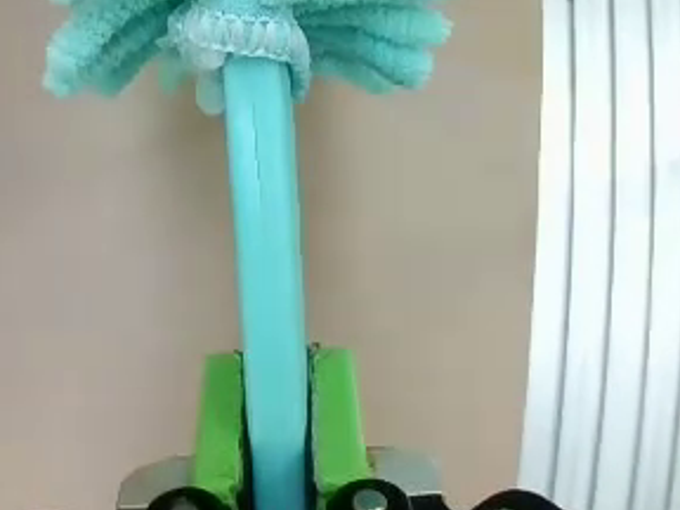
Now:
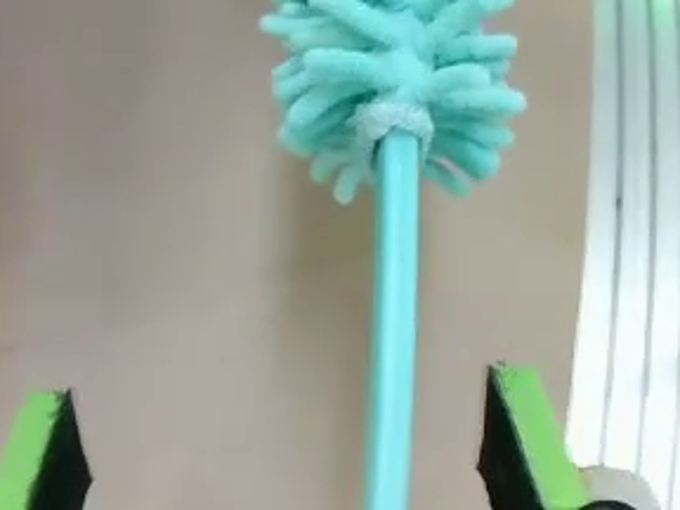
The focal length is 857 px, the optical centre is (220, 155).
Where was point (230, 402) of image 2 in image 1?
[127, 313]
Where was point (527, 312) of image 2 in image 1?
[479, 164]
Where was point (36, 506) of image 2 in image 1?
on the gripper
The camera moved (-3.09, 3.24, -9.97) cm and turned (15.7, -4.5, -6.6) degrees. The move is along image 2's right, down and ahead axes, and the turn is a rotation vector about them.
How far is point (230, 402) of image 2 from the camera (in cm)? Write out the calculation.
Match in image 1: (127, 313)
Lens distortion: too large to triangulate
Estimated depth ≈ 43.7 cm
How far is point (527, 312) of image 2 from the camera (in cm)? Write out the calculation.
Match in image 1: (479, 164)
Lens distortion: too large to triangulate
Estimated depth ≈ 45.1 cm
